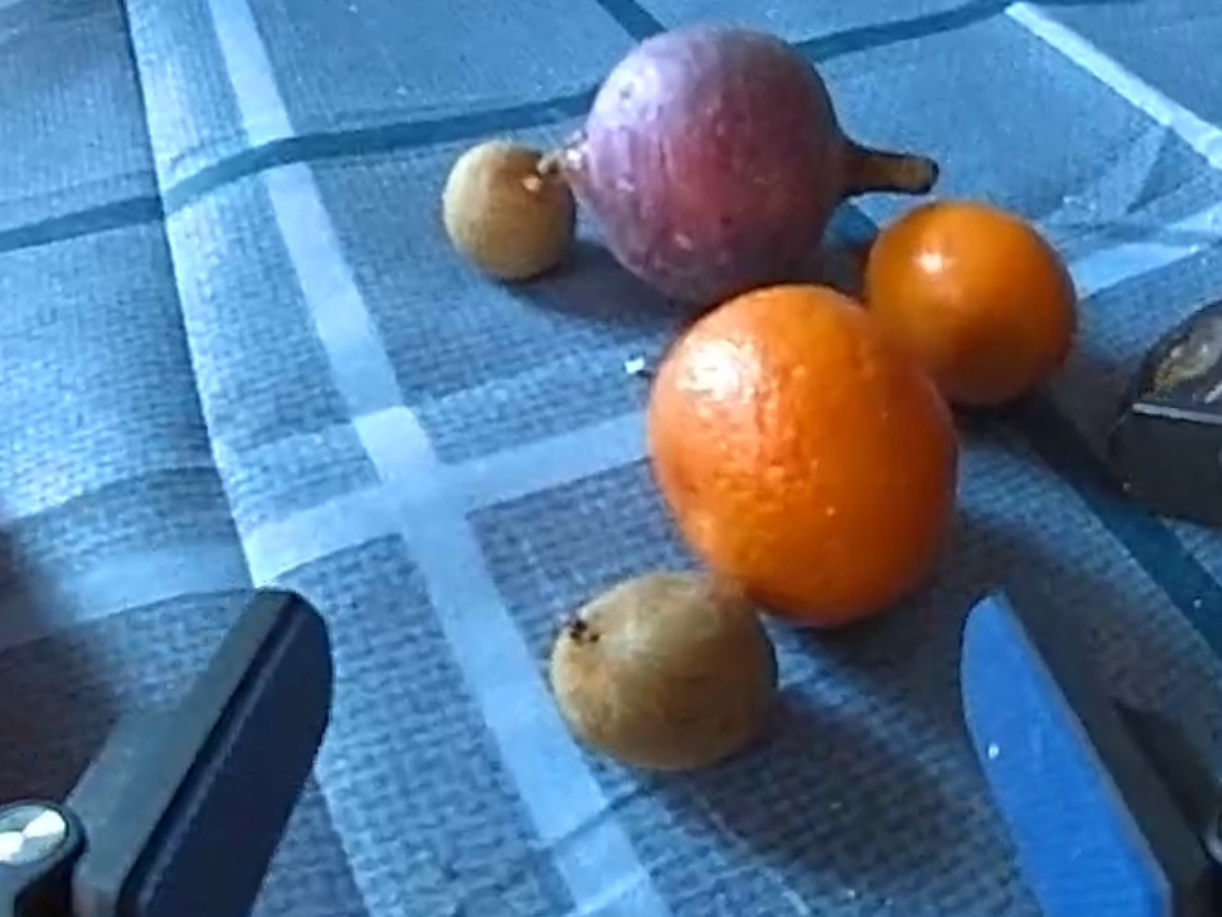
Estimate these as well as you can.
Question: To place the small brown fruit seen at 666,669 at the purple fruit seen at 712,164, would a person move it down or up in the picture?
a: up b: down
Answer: a

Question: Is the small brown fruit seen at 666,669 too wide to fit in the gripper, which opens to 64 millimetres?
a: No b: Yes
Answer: a

